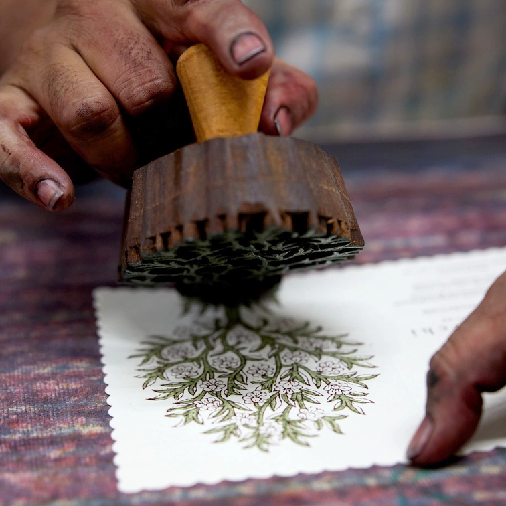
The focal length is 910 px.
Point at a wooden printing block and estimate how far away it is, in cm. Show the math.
Pixel: (234, 201)
Endpoints: (204, 46), (236, 303)
Size in pixels = √((236 − 204)² + (303 − 46)²) = 259 px
True size ≈ 8.2 cm
Depth = focal length × true size / size in pixels = 910 × 8.2 / 259 = 28.8 cm
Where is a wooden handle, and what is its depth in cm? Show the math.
Pixel: (219, 96)
Endpoints: (181, 55), (252, 132)
Size in pixels = √((252 − 181)² + (132 − 55)²) = 105 px
True size ≈ 3.5 cm
Depth = focal length × true size / size in pixels = 910 × 3.5 / 105 = 30.3 cm
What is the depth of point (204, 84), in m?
0.30
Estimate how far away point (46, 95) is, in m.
0.33
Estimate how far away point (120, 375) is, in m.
0.33
